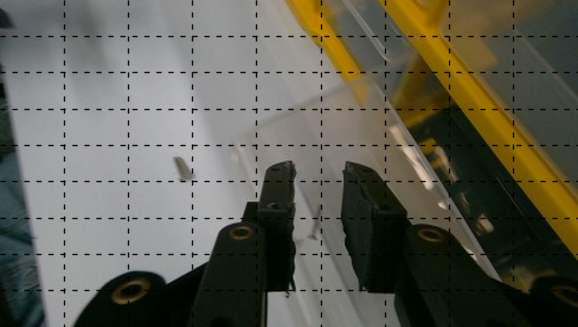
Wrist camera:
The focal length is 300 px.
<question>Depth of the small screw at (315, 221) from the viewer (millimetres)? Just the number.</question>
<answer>227</answer>
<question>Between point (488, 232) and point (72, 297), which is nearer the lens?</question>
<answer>point (488, 232)</answer>
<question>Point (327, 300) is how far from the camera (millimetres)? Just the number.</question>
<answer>209</answer>
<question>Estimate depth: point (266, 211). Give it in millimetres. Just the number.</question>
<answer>75</answer>
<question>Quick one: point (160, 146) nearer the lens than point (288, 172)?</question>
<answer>no</answer>
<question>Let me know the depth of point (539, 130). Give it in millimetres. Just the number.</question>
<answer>109</answer>
